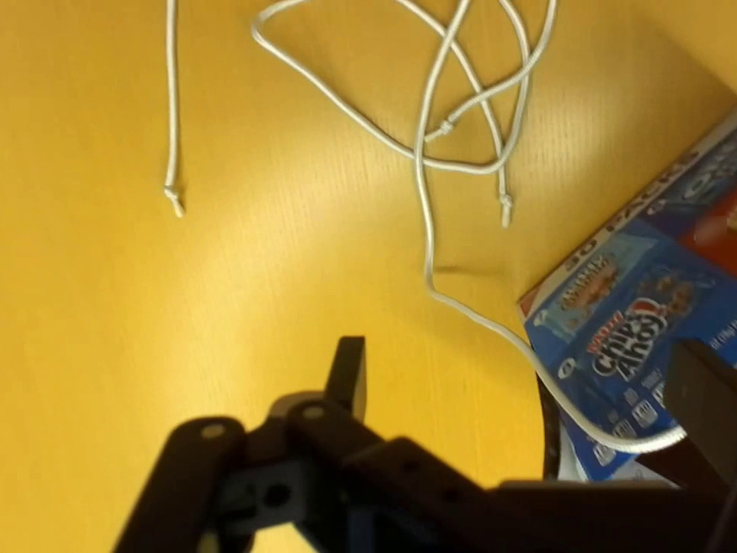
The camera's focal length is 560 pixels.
Question: Tell me the distance from the viewpoint to the spot at column 249, row 273. [inches]
Answer: 20.2 inches.

Question: What depth would a depth sensor at the camera report for the spot at column 682, row 117 (inches)?
Answer: 16.2 inches.

Question: Give me the depth of the spot at column 621, row 289. [inches]
Answer: 13.9 inches.

Question: I need the depth offset of the spot at column 487, row 42 relative to the spot at column 629, row 264, please. [inches]
Answer: 2.1 inches.

Question: From this vantage point, how far off is the spot at column 51, row 423 (inches)?
Answer: 23.5 inches.

Question: What's the camera depth reading for the spot at column 544, row 333 (inches)?
Answer: 15.6 inches.

Question: If I drew a straight line from the spot at column 682, row 117 to the spot at column 629, row 264, how long would it be (inches)?
Answer: 5.5 inches.

